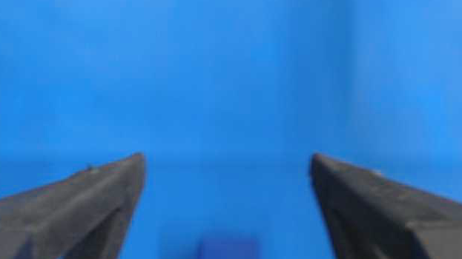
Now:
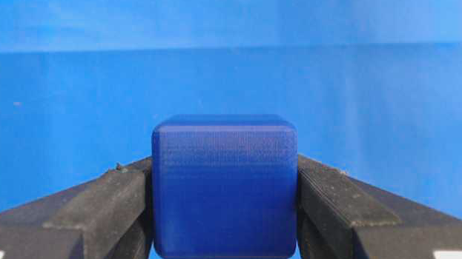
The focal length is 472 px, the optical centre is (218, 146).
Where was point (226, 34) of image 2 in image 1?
[229, 148]
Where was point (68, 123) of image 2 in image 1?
hidden
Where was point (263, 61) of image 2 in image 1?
[266, 176]
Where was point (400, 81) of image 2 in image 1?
hidden
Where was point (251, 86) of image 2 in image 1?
[253, 200]
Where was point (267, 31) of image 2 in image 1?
[269, 147]
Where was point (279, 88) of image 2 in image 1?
[282, 203]
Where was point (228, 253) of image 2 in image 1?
moved
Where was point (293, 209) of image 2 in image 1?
moved
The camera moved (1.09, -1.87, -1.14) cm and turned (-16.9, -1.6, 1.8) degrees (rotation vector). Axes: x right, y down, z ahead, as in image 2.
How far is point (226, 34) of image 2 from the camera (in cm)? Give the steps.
Match in image 1: (229, 148)
Lens distortion: small
With the camera's turn undone = (229, 148) rotated by (16.9, 1.6, -1.8) degrees = (241, 4)
Parallax in y = 4 - 34 = -30 px
Pixels from centre = 4 - 146 = -142 px
Depth = (focal length * move down - pixels from centre * move ahead) / parallax = (472 * (-1.87) - (-142) * (-1.14)) / (-30) = (-882.64 - 161.88) / (-30) = -1044.52 / (-30) = 34.8 cm
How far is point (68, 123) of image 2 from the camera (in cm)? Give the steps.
Match in image 1: hidden, so can't triangulate
Depth ~ 34.8 cm
